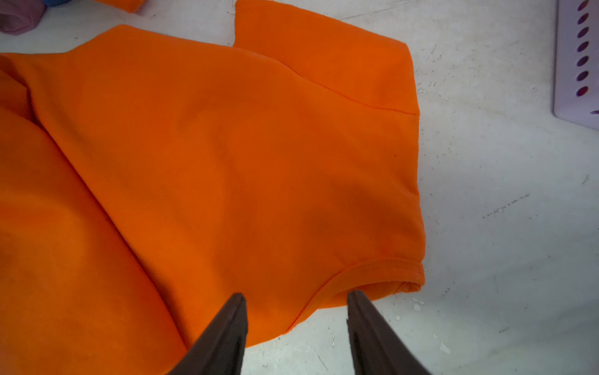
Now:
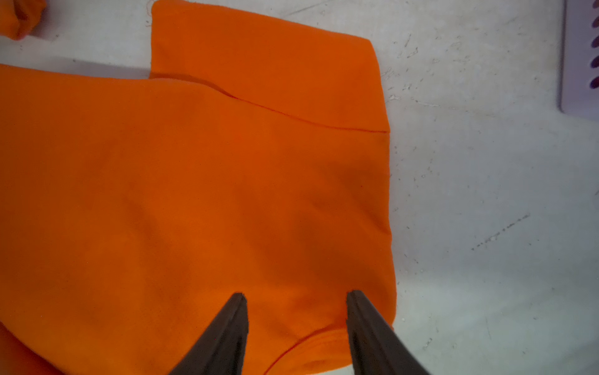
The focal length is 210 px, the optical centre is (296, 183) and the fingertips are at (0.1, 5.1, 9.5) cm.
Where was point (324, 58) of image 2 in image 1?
[370, 53]
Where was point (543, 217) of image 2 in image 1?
[541, 197]
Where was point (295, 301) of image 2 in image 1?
[342, 238]
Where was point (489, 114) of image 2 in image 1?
[497, 112]
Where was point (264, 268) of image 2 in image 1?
[319, 207]
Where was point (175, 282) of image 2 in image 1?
[249, 209]
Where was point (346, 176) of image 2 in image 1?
[383, 146]
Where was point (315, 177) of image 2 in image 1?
[360, 143]
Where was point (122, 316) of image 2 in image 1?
[207, 231]
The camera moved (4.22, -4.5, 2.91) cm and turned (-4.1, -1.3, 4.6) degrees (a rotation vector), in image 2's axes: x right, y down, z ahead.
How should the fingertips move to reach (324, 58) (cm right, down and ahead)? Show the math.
Same point in image 1: (370, 53)
Lens distortion: small
Corrected for the turn = (370, 53) rotated by (4.1, 1.3, -4.6) degrees = (367, 24)
Parallax in x = 367 − 324 = 43 px
Pixels from centre = 367 − 296 = 71 px
Depth = (focal length × move right − pixels from centre × move ahead) ÷ parallax = (210 × 4.22 − 71 × 2.91) ÷ 43 = (886.2 − 206.61) ÷ 43 = 679.59 ÷ 43 = 15.8 cm
Right of the camera ≈ 2.1 cm
Down from the camera ≈ -8.7 cm
From the fingertips = (right, down, depth) − fingertips = (2.1, -8.7, 15.8) − (0.1, 5.1, 9.5) = (2.0, -13.8, 6.3) cm
Would closing now pinch that exact spot? no
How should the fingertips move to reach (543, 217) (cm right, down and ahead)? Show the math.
Same point in image 1: (541, 197)
Lens distortion: small
Corrected for the turn = (541, 197) rotated by (4.1, 1.3, -4.6) degrees = (553, 162)
Parallax in y = 162 − 217 = -55 px
Pixels from centre = 162 − 183 = -21 px
Depth = (focal length × move down − pixels from centre × move ahead) ÷ parallax = (210 × (-4.5) − (-21) × 2.91) ÷ (-55) = (-945 − (-61.11)) ÷ (-55) = -883.89 ÷ (-55) = 16.1 cm
Right of the camera = (x − centre x) × depth ÷ focal length = (543 − 296) × 16.1 ÷ 210 = 18.9 cm
Down from the camera = (y − centre y) × depth ÷ focal length = (217 − 183) × 16.1 ÷ 210 = 2.6 cm
From the fingertips = (right, down, depth) − fingertips = (18.9, 2.6, 16.1) − (0.1, 5.1, 9.5) = (18.8, -2.5, 6.6) cm
Would closing now pinch that exact spot? no
